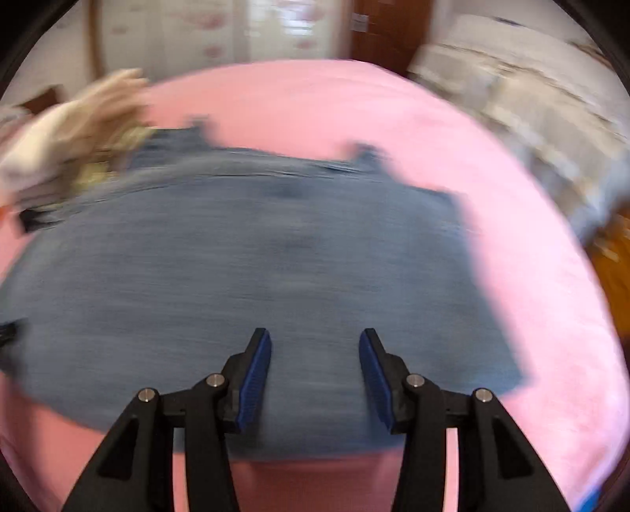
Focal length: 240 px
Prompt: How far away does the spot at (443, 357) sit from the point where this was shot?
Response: Relative to the camera, the spot at (443, 357) sits at a depth of 120mm.

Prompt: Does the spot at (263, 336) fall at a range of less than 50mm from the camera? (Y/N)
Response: N

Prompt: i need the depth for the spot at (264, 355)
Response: The distance from the camera to the spot at (264, 355) is 107mm.

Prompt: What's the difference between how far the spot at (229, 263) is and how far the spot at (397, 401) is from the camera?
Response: Measured from the camera, the spot at (229, 263) sits behind the spot at (397, 401) by 85mm.

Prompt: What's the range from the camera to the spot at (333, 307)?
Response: Measured from the camera, the spot at (333, 307) is 142mm away.

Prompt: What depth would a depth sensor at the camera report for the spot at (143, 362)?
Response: The scene depth at the spot at (143, 362) is 111mm.

